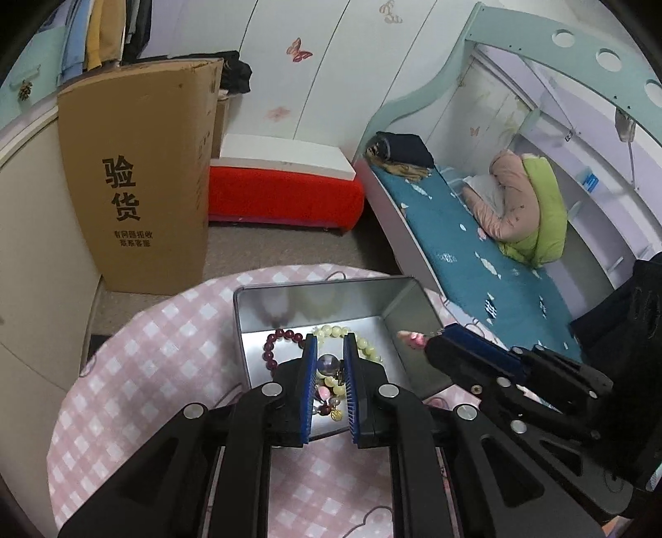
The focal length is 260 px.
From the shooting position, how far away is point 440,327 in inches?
7.14

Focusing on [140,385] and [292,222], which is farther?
[292,222]

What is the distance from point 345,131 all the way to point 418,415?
4.878 feet

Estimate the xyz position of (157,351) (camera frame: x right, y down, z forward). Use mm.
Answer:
(-138, 59, 161)

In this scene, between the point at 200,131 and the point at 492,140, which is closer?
the point at 200,131

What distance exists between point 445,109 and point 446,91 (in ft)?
0.435

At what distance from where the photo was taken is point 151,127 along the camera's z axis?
414mm

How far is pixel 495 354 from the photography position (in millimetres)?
116

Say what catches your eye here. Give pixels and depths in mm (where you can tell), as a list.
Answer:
- silver metal box [257,315]: 178 mm
- red bench [281,195]: 1117 mm
- pale yellow bead bracelet [364,346]
- dark red bead bracelet [278,335]
- bed [476,248]: 1060 mm
- tall cardboard carton [141,182]: 520 mm

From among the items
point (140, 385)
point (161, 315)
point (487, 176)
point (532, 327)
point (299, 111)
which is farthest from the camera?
point (487, 176)

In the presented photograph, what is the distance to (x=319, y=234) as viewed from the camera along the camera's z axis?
1.406 m

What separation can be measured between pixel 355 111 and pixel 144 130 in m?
1.106

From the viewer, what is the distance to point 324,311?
8.09 inches

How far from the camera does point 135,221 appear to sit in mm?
604

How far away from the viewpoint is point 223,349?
7.30 inches

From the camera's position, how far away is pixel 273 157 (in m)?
1.041

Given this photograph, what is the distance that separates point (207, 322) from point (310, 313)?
8.8cm

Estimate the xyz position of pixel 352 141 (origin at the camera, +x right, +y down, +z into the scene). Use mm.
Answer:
(114, -790, 1335)
